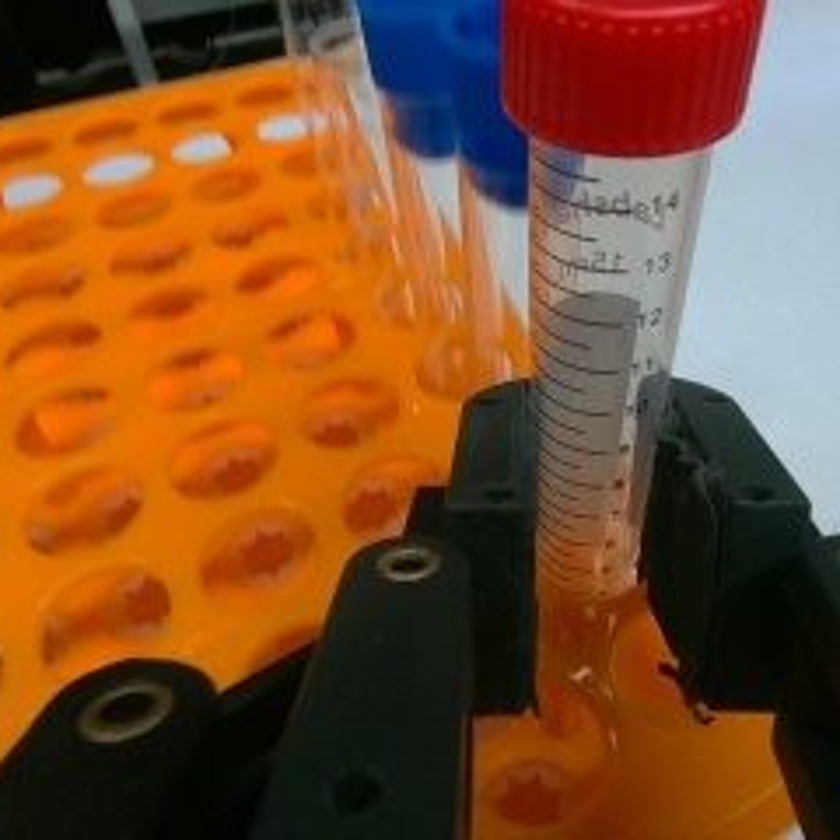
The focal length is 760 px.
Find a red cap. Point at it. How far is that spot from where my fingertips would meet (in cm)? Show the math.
Where the fingertips would meet: pixel (591, 465), depth ≈ 11.2 cm
Red cap: pixel (628, 71), depth ≈ 5.3 cm
Forward = object depth − fingertip depth = 5.3 − 11.2 = -5.9 cm
Right of the fingertips ≈ -0.3 cm
Down from the fingertips ≈ -3.1 cm
Distance = √(forward² + right² + down²) = √((-5.9)² + (-0.3)² + (-3.1)²) = 6.7 cm
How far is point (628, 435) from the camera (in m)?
0.079
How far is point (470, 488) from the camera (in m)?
0.076
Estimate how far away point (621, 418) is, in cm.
7.7
